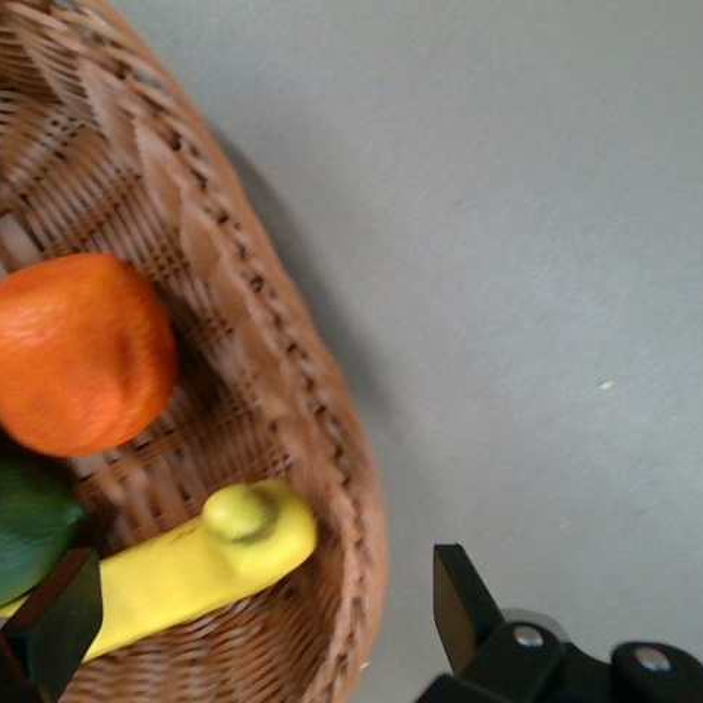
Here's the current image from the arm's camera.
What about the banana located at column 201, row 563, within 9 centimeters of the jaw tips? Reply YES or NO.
YES.
